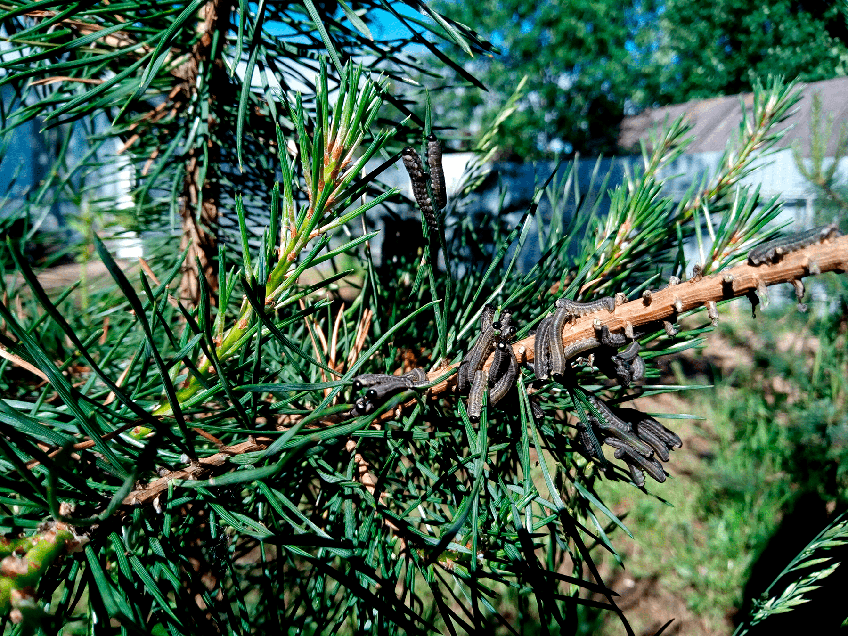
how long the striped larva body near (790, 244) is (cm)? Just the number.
2.0

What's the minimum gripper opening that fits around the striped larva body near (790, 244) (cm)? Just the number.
0.3

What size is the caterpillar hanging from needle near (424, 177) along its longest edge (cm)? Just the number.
2.3

